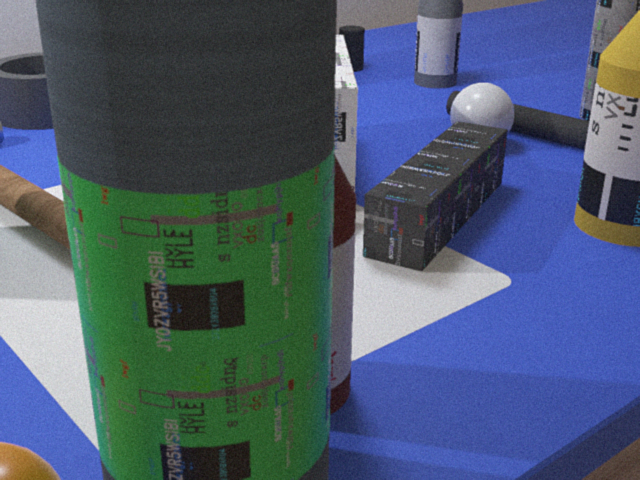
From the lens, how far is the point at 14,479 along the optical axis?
0.270m

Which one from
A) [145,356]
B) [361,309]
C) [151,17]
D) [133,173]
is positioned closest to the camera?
[151,17]

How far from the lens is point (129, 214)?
230mm

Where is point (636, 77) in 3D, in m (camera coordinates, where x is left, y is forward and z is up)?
(-0.195, 0.503, 0.100)

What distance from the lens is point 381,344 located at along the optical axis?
43.8 cm

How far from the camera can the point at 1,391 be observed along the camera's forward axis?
1.306ft

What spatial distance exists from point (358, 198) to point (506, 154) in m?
0.165

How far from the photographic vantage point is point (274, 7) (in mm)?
211

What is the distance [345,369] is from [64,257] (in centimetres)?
23.2

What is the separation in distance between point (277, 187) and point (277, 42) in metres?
0.041

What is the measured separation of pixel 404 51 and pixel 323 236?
2.705 feet

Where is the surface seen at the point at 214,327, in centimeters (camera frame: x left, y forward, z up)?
(3.2, 24.5, -2.6)

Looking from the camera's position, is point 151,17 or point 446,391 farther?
point 446,391

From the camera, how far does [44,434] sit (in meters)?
0.370

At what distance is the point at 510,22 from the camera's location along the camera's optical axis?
1.213 metres

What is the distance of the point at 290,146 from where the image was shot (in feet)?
0.761

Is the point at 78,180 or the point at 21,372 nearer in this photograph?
the point at 78,180
